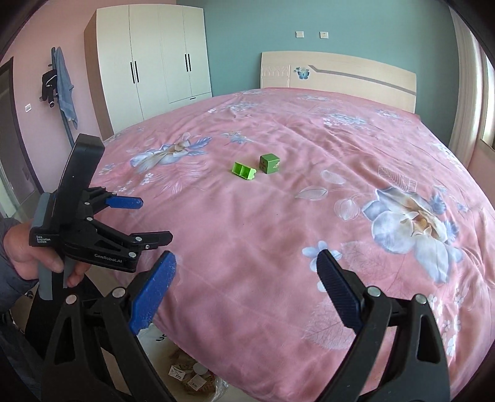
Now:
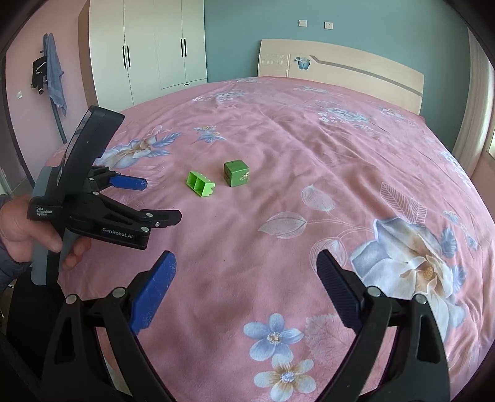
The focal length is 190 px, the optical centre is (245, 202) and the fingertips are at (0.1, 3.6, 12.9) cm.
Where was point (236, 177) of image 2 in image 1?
[270, 165]
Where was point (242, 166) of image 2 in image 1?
[275, 157]
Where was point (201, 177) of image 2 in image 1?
[245, 165]
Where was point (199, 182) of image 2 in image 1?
[244, 169]
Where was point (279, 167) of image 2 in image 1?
[300, 159]
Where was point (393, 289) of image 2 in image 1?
[396, 230]
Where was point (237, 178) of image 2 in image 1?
[271, 166]
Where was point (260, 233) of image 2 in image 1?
[298, 198]
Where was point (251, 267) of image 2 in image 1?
[297, 217]
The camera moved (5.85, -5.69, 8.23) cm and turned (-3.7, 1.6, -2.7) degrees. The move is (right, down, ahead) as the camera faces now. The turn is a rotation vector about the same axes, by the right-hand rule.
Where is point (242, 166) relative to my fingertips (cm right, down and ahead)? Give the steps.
Match in image 1: (275, 157)
Lens distortion: small
Without the rotation = (275, 157) rotated by (3.7, -1.6, 2.7) degrees = (272, 145)
Disparity in x = 272 − 242 = 30 px
Pixels from centre = 272 − 245 = 27 px
Depth = (focal length × move right − pixels from centre × move ahead) / disparity = (190 × 5.85 − 27 × 8.23) / 30 = (1111.5 − 222.21) / 30 = 889.29 / 30 = 29.6 cm
Right of the camera = (x − centre x) × depth / focal length = (242 − 245) × 29.6 / 190 = -0.5 cm
Down from the camera = (y − centre y) × depth / focal length = (166 − 202) × 29.6 / 190 = -5.6 cm
From the fingertips = (right, down, depth) − fingertips = (-0.5, -5.6, 29.6) − (0.1, 3.6, 12.9) = (-0.6, -9.2, 16.7) cm
Between the fingers? no
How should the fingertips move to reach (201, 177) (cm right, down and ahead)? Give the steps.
Match in image 1: (245, 165)
Lens distortion: small
Without the rotation = (245, 165) rotated by (3.7, -1.6, 2.7) degrees = (242, 152)
Disparity in x = 242 − 201 = 41 px
Pixels from centre = 242 − 245 = -3 px
Depth = (focal length × move right − pixels from centre × move ahead) / disparity = (190 × 5.85 − (-3) × 8.23) / 41 = (1111.5 − (-24.69)) / 41 = 1136.19 / 41 = 27.7 cm
Right of the camera ≈ -6.6 cm
Down from the camera ≈ -3.7 cm
From the fingertips = (right, down, depth) − fingertips = (-6.6, -3.7, 27.7) − (0.1, 3.6, 12.9) = (-6.7, -7.3, 14.8) cm
Between the fingers? no
